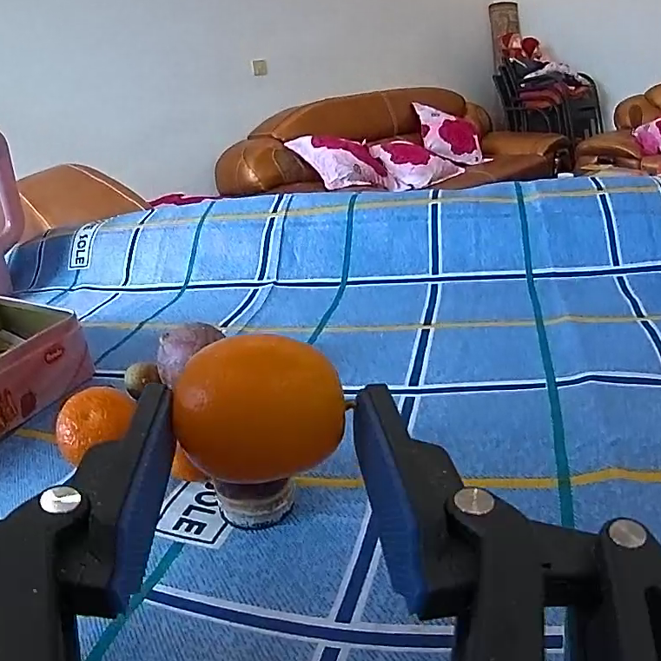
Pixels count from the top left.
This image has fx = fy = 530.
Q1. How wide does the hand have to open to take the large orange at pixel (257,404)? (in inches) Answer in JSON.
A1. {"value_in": 1.4}

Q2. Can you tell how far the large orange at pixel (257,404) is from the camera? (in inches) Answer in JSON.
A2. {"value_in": 4.2}

